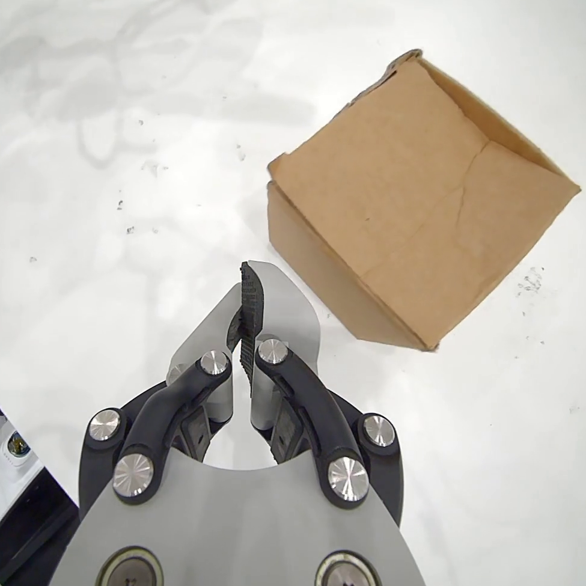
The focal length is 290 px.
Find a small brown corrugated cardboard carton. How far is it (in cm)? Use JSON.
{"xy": [404, 211], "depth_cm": 9.2}
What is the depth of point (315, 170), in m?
0.09
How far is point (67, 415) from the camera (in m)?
0.18
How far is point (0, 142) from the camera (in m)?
0.22
